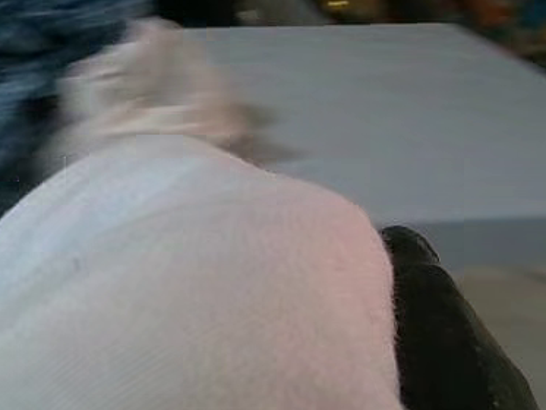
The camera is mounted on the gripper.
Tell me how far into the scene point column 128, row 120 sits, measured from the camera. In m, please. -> 0.471 m
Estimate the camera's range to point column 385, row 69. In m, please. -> 0.855 m
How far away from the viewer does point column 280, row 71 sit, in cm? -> 85.2 cm
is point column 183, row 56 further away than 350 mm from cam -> Yes
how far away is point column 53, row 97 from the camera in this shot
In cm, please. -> 51.2 cm
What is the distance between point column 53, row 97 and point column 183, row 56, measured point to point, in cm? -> 11.6 cm
